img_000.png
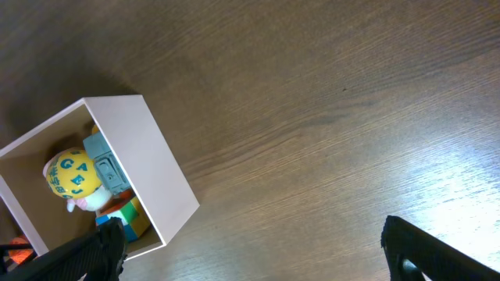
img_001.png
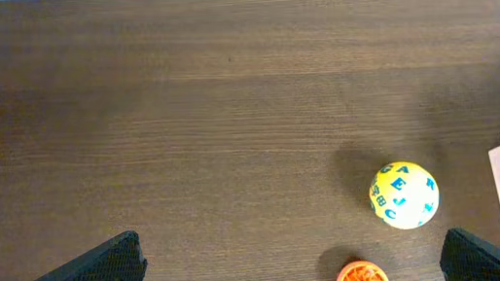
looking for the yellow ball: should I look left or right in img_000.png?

left

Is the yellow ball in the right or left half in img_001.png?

right

